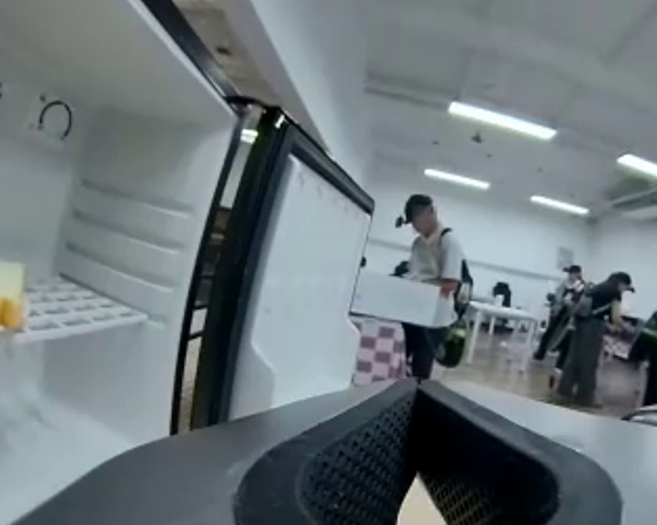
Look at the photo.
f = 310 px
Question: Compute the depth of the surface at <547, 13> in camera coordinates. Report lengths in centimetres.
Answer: 188.7

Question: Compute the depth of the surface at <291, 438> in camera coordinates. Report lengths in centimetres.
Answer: 7.7

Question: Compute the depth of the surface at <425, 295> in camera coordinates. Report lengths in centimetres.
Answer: 172.3

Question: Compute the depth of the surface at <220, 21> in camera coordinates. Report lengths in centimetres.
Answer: 302.2

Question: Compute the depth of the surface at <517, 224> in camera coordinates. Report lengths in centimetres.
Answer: 459.0

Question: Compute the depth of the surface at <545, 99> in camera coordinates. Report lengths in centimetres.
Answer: 299.8

